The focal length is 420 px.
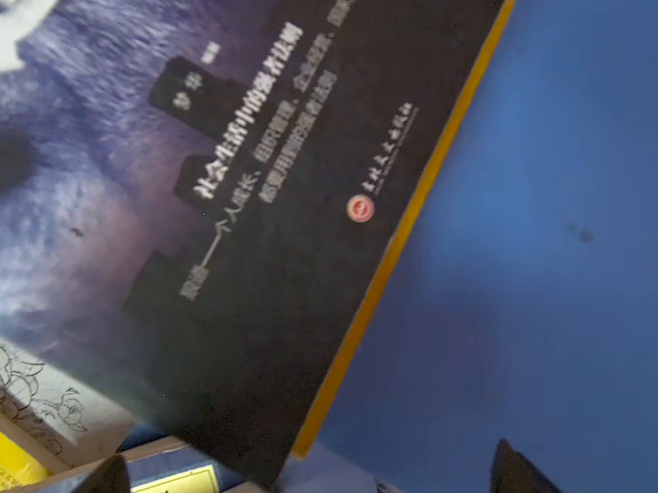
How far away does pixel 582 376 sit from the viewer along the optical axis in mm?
137

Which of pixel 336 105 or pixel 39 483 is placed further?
pixel 39 483

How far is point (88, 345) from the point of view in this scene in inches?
3.73

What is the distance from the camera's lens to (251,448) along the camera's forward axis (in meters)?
0.097

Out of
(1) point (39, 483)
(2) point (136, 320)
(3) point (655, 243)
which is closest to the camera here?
(2) point (136, 320)

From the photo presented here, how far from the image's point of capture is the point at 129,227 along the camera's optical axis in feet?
0.325

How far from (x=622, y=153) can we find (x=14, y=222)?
18.4cm

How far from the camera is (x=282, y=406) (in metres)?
0.099

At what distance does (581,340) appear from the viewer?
0.454 ft

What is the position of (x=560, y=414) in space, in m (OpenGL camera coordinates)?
(0.071, -0.048, -0.134)

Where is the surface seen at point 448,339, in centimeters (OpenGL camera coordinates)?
(3.7, -2.7, -13.4)

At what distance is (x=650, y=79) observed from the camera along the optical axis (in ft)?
0.508

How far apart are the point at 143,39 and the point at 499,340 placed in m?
0.130

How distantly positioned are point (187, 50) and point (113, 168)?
0.033 meters

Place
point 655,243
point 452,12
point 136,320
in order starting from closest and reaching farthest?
point 136,320 < point 452,12 < point 655,243

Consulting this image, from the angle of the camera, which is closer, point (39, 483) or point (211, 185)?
point (211, 185)

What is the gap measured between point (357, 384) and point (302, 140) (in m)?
0.069

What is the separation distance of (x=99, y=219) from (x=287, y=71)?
0.058 m

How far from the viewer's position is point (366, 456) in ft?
0.414

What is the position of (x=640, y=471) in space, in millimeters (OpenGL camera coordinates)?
(95, -65, -135)

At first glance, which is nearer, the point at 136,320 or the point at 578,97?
the point at 136,320

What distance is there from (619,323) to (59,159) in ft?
0.555

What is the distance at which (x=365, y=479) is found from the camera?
0.223m
